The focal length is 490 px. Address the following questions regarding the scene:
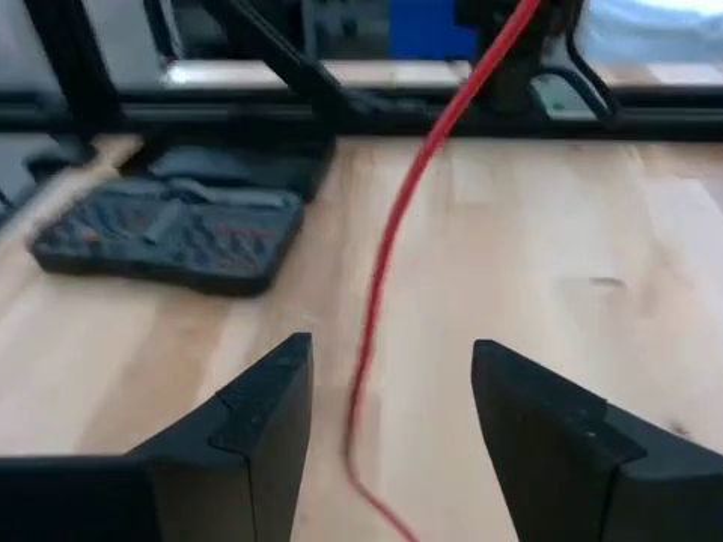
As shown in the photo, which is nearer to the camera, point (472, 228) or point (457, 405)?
point (457, 405)

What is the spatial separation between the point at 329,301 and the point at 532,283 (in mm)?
117

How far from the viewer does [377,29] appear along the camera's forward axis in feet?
8.321

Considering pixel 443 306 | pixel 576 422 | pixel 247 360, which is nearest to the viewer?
pixel 576 422

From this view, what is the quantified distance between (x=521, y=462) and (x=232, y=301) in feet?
0.715

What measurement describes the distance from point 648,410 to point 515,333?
0.067 m

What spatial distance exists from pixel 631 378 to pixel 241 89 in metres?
0.404

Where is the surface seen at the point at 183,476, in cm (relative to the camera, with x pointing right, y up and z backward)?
(-1.5, -1.7, -4.0)

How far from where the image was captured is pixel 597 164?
0.380 meters

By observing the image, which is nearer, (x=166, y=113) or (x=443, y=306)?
(x=443, y=306)

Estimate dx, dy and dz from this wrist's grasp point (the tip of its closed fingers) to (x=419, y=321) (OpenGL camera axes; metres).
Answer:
(0.023, -0.008, -0.153)

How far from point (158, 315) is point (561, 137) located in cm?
34.0

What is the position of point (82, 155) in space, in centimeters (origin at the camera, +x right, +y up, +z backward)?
(-23.4, 9.6, -40.1)

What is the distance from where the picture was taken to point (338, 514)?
0.188 m

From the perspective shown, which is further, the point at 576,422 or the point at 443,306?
the point at 443,306

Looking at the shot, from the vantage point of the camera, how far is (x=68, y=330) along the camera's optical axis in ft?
0.861

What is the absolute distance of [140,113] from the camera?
43.5cm

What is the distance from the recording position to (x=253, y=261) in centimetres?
27.6

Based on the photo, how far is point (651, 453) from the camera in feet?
0.199

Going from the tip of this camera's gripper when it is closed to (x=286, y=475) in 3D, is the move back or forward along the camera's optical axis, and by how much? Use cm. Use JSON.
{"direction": "back", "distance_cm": 3.0}

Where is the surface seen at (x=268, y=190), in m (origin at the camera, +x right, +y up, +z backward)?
(-0.064, 0.056, -0.336)

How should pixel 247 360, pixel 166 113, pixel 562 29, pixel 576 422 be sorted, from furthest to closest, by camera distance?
pixel 166 113, pixel 562 29, pixel 247 360, pixel 576 422

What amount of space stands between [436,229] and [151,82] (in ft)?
1.152

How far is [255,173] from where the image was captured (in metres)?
0.377

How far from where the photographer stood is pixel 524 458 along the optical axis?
0.081 meters

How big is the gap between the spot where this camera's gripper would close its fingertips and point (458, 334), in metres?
0.152

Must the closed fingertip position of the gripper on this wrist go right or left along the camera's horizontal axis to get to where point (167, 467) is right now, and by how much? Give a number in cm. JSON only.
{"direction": "left", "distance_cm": 2.3}
